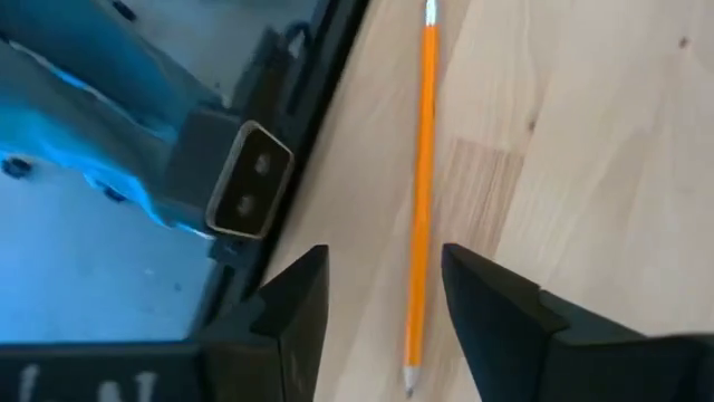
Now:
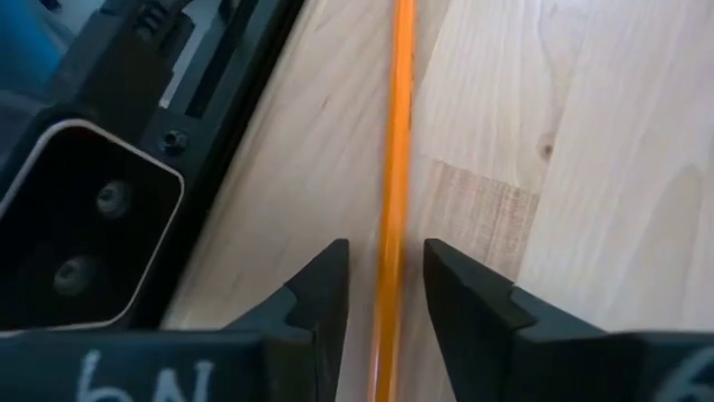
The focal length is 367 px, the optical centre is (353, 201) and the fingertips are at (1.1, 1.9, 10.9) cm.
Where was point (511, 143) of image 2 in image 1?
[505, 121]
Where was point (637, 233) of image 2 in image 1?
[593, 182]
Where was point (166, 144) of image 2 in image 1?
[277, 133]
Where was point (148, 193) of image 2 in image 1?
[275, 162]
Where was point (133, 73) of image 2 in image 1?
[268, 95]
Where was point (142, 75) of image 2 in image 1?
[271, 95]
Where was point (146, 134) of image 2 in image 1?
[273, 129]
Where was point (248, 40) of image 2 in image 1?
[322, 60]
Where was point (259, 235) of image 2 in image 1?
[336, 188]
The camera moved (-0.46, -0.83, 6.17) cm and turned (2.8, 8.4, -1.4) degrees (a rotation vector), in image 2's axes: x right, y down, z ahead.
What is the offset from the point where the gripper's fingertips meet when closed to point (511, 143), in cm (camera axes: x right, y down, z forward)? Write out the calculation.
Match in image 1: (505, 121)
Lens distortion: small
With the camera's turn undone = (505, 121) rotated by (-2.8, -8.4, 1.4) degrees = (446, 146)
Disparity in x = 446 - 511 = -65 px
Pixels from centre = 446 - 353 = 93 px
Depth = (focal length * move right - pixels from centre * move ahead) / disparity = (367 * (-0.46) - 93 * 6.17) / (-65) = (-168.82 - 573.81) / (-65) = -742.63 / (-65) = 11.4 cm
Right of the camera = (x - centre x) * depth / focal length = (511 - 353) * 11.4 / 367 = 4.9 cm
Down from the camera = (y - centre y) * depth / focal length = (143 - 201) * 11.4 / 367 = -1.8 cm
Offset = (right, down, depth) - fingertips = (4.9, -1.8, 11.4) - (1.1, 1.9, 10.9) = (3.8, -3.7, 0.5) cm
Would closing now pinch that exact spot? no
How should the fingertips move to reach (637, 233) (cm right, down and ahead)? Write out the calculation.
Match in image 1: (593, 182)
Lens distortion: small
With the camera's turn undone = (593, 182) rotated by (-2.8, -8.4, 1.4) degrees = (522, 206)
Disparity in x = 522 - 637 = -115 px
Pixels from centre = 522 - 353 = 169 px
Depth = (focal length * move right - pixels from centre * move ahead) / disparity = (367 * (-0.46) - 169 * 6.17) / (-115) = (-168.82 - 1042.73) / (-115) = -1211.55 / (-115) = 10.5 cm
Right of the camera ~ 8.3 cm
Down from the camera ~ 1.0 cm
Offset = (right, down, depth) - fingertips = (8.3, 1.0, 10.5) - (1.1, 1.9, 10.9) = (7.2, -0.9, -0.4) cm
Would closing now pinch that exact spot? no
